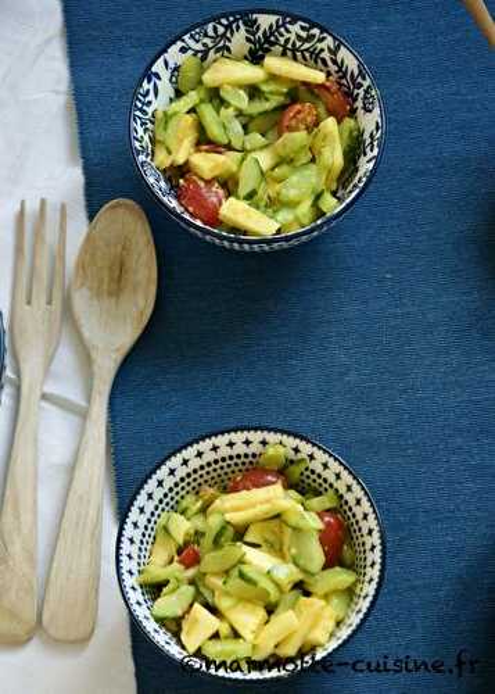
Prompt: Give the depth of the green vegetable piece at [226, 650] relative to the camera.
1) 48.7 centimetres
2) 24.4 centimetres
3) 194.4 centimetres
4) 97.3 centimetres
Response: 4

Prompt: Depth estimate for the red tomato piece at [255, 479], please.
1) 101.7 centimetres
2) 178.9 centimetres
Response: 1

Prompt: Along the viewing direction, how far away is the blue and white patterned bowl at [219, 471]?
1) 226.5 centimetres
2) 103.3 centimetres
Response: 2

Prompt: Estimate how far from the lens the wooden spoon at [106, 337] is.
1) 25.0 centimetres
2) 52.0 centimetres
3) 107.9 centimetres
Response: 3

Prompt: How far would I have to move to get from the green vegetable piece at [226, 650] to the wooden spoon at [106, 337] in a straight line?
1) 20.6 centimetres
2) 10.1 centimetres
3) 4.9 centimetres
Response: 1

